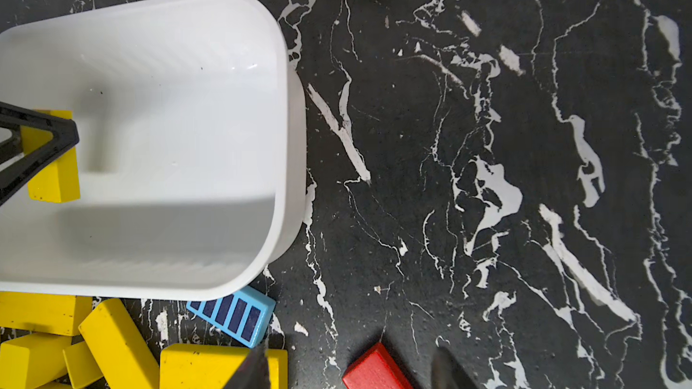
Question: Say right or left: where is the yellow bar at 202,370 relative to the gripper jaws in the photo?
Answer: left

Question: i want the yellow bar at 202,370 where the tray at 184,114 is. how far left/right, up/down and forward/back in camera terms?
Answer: 30 millimetres to the left, 170 millimetres up, 34 millimetres forward

